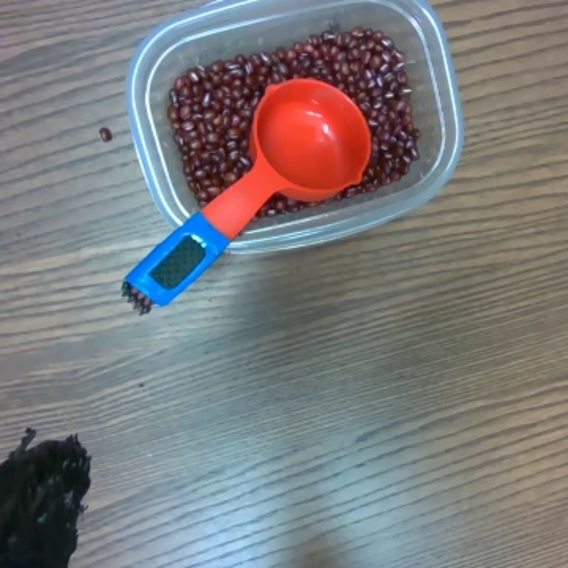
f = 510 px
Homework: given the wrist camera view, must the robot's hand move up or down to point directly at the orange scoop at 310,139? up
From the fingertips, how far forward (along the gripper axis) is the bowl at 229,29 in millimetres? 202
For alignment with the bowl, what lateral step should the arm take in millimetres? Count right as positive. -55
In order to align with the orange scoop at 310,139, should the arm translate left or right? left
